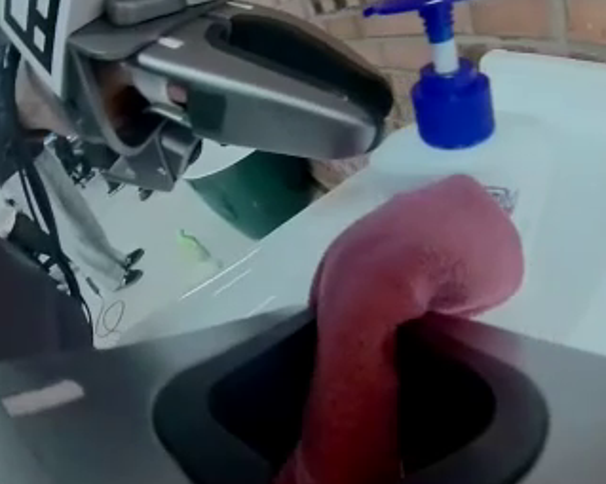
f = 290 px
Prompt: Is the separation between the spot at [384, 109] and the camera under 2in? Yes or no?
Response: No

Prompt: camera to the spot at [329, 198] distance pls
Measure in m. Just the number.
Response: 0.26

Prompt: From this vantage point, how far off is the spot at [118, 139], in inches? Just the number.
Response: 4

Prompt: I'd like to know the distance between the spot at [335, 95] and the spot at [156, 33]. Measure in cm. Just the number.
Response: 8

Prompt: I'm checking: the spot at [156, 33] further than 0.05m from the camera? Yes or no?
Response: Yes

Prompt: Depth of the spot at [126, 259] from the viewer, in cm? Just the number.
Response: 212

